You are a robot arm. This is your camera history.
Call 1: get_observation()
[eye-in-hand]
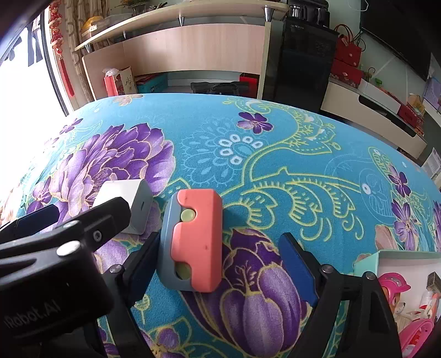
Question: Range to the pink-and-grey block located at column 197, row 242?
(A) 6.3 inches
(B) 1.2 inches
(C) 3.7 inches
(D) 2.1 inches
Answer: (C) 3.7 inches

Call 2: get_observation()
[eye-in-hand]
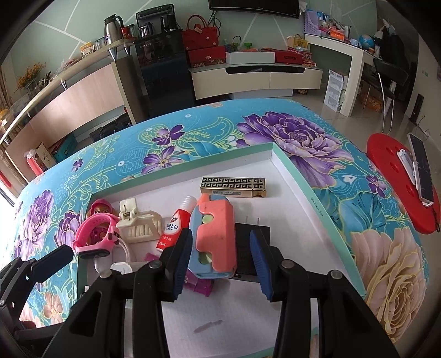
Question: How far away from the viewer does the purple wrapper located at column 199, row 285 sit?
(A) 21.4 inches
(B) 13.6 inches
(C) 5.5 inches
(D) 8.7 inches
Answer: (C) 5.5 inches

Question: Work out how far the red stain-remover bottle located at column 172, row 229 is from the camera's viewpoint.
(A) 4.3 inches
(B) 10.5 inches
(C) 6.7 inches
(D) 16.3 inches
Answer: (C) 6.7 inches

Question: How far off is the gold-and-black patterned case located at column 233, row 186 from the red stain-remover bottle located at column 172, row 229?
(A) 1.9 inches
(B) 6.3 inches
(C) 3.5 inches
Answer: (C) 3.5 inches

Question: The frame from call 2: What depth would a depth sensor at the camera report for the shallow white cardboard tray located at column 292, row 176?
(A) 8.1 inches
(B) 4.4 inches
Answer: (A) 8.1 inches

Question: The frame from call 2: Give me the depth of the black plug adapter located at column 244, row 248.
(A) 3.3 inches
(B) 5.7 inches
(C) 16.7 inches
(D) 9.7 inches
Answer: (B) 5.7 inches

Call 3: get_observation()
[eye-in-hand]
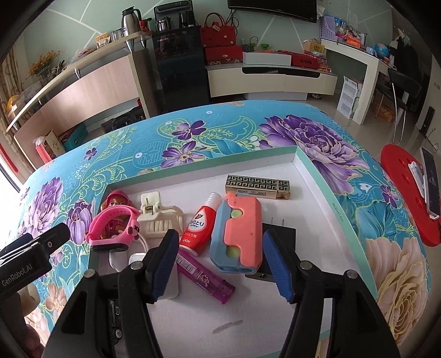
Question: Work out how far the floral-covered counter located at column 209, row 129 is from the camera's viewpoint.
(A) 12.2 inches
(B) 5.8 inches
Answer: (A) 12.2 inches

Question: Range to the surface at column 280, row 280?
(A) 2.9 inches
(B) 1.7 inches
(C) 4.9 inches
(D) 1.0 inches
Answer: (A) 2.9 inches

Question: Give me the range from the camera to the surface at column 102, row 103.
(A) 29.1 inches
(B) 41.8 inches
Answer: (B) 41.8 inches

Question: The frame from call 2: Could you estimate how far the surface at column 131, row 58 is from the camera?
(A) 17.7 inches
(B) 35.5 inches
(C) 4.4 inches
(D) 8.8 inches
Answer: (B) 35.5 inches

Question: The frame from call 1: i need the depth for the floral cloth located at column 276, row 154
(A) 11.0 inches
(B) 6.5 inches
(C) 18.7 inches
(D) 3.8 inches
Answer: (B) 6.5 inches

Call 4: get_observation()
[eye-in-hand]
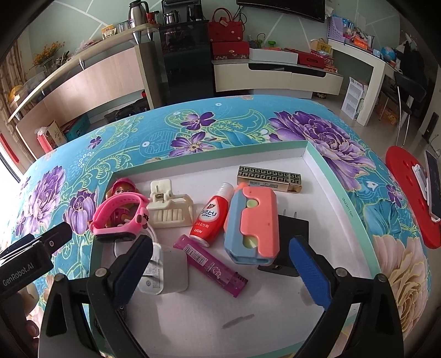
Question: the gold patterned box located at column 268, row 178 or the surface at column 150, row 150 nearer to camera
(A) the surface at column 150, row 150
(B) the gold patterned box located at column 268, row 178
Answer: (B) the gold patterned box located at column 268, row 178

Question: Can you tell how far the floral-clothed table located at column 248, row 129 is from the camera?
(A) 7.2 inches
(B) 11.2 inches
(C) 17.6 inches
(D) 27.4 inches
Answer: (B) 11.2 inches

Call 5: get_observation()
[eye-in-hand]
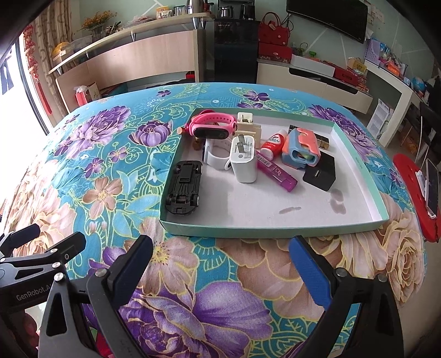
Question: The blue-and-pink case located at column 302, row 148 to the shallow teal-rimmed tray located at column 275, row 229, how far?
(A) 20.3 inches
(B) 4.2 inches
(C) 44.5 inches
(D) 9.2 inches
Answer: (B) 4.2 inches

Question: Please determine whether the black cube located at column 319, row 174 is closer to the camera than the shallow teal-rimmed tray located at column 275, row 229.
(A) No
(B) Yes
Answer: (A) No

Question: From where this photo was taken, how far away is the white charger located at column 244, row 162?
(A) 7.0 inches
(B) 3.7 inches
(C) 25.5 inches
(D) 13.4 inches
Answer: (A) 7.0 inches

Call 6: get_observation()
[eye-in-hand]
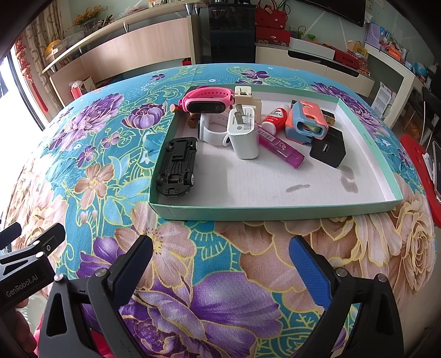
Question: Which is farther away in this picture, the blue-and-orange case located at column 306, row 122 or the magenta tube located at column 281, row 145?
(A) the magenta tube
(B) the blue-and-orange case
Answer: (A) the magenta tube

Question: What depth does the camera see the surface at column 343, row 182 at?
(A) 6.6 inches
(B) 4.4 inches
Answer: (A) 6.6 inches

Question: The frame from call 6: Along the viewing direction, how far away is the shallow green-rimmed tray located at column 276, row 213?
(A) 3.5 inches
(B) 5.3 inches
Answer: (B) 5.3 inches

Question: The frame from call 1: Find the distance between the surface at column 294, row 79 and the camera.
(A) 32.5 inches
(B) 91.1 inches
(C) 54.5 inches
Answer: (A) 32.5 inches

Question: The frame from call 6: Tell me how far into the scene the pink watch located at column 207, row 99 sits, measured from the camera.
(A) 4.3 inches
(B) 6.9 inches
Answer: (B) 6.9 inches

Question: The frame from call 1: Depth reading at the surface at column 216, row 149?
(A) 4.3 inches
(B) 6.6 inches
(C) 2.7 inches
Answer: (B) 6.6 inches

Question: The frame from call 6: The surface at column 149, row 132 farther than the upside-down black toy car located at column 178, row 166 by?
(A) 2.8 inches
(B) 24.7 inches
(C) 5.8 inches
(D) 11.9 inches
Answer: (A) 2.8 inches

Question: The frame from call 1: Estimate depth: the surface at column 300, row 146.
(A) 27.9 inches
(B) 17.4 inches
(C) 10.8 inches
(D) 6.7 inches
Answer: (D) 6.7 inches

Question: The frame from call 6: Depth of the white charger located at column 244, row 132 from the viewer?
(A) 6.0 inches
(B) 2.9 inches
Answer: (A) 6.0 inches

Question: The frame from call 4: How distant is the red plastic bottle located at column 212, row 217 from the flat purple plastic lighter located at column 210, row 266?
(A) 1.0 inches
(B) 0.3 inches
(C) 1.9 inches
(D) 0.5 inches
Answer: (C) 1.9 inches

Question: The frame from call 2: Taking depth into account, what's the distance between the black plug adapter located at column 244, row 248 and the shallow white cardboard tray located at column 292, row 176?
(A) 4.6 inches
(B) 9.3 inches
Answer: (A) 4.6 inches

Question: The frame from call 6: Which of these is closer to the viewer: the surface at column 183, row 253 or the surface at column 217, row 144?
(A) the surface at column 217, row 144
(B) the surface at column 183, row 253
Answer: (B) the surface at column 183, row 253

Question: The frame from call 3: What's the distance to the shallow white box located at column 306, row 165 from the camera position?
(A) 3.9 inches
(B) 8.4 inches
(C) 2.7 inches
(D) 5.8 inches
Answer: (B) 8.4 inches

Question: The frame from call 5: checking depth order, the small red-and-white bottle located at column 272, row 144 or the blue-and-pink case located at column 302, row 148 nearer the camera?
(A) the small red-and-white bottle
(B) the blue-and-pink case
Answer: (B) the blue-and-pink case

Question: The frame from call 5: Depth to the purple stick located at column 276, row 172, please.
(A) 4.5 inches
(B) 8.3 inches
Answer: (B) 8.3 inches

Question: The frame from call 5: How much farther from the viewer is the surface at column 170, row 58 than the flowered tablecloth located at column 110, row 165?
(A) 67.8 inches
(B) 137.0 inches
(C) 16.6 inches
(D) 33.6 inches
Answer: (D) 33.6 inches

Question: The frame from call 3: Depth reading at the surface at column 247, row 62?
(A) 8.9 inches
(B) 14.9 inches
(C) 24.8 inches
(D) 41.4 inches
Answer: (D) 41.4 inches

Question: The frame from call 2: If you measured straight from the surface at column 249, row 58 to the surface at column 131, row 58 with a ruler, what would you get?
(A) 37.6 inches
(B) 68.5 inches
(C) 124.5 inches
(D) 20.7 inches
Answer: (A) 37.6 inches

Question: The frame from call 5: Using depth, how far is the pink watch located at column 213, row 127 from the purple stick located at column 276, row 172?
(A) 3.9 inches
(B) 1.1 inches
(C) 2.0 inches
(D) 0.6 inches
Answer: (A) 3.9 inches

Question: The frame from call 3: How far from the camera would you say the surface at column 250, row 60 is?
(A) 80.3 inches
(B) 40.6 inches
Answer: (B) 40.6 inches

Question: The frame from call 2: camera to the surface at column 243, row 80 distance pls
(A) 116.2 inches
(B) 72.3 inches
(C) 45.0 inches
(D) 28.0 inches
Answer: (C) 45.0 inches

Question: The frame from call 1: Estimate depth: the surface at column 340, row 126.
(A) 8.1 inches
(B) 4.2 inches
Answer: (A) 8.1 inches

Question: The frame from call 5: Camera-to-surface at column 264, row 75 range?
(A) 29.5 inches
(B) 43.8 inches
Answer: (B) 43.8 inches

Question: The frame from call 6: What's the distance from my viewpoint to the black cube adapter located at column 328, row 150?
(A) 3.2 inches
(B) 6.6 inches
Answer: (B) 6.6 inches

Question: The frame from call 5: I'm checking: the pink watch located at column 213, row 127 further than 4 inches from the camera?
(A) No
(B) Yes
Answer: (B) Yes

